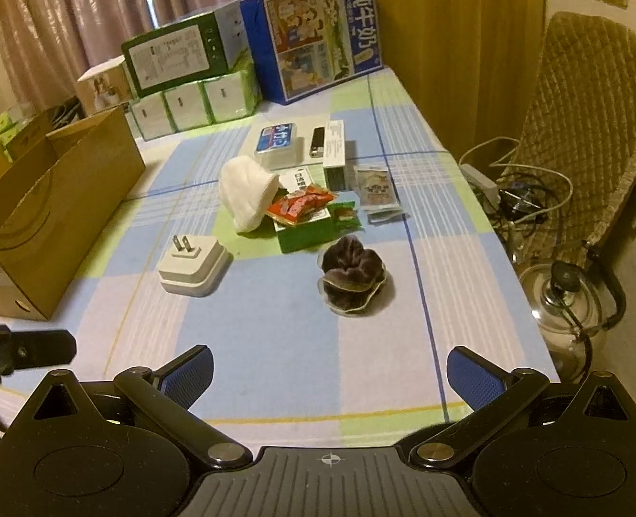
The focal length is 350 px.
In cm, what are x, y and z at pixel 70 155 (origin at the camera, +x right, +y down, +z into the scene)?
(-33.7, -14.1, 38.8)

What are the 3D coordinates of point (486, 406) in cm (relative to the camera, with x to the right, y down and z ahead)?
(3.8, 3.3, 6.9)

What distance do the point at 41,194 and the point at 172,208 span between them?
0.192 metres

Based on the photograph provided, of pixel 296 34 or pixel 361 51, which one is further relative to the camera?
pixel 361 51

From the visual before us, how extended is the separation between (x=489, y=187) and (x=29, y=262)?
90.5cm

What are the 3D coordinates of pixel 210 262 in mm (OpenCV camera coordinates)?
(-111, 4, 357)

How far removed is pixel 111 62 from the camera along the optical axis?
60.4 cm

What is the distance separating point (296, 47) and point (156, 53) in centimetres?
26.8

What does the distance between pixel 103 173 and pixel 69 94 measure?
5.371 ft

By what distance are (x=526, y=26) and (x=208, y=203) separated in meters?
0.924

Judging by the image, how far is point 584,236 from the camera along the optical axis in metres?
0.629

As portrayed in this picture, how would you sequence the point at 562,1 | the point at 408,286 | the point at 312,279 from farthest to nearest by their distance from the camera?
the point at 562,1, the point at 312,279, the point at 408,286

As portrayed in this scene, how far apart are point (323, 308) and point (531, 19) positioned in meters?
0.961

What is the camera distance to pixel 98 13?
1188 mm

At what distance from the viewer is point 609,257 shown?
0.649 m

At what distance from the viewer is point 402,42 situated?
2.458 feet

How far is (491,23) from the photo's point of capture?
70.1 centimetres

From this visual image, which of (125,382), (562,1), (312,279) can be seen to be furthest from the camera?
(562,1)

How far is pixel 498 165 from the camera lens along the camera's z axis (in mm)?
961

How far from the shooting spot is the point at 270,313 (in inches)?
12.67

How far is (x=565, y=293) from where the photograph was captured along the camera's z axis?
0.419m

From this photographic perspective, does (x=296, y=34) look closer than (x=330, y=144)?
No
